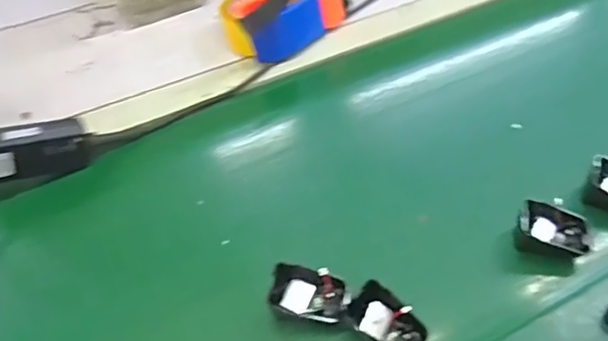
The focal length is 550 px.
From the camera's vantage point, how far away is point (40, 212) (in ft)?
2.165

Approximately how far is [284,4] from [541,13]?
1.428ft

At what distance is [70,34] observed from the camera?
764 millimetres

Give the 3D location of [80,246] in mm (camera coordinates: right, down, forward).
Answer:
(-263, 90, 679)

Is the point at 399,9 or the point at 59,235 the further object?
the point at 399,9

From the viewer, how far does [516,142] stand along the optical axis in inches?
34.93

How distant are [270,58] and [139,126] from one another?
0.173 m

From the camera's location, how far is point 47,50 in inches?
29.38

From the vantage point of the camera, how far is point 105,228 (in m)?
0.697

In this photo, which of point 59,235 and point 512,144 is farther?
point 512,144

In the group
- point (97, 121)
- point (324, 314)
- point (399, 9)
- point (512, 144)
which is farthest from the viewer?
point (512, 144)

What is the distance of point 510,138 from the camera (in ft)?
2.898

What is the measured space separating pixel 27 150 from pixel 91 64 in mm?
191

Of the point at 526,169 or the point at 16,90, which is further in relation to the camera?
the point at 526,169

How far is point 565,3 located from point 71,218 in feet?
2.517

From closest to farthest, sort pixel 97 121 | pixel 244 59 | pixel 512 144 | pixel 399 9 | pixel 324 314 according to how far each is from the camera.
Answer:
1. pixel 324 314
2. pixel 97 121
3. pixel 244 59
4. pixel 399 9
5. pixel 512 144

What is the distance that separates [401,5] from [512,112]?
0.891ft

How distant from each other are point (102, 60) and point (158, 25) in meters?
0.085

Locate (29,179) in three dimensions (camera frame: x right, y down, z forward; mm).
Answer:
(-284, 9, 598)

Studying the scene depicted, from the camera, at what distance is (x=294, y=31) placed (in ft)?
2.237

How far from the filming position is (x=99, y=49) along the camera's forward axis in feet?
2.437

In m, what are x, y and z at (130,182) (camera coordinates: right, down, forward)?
(-0.217, 0.015, 0.714)

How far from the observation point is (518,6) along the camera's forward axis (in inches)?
33.14
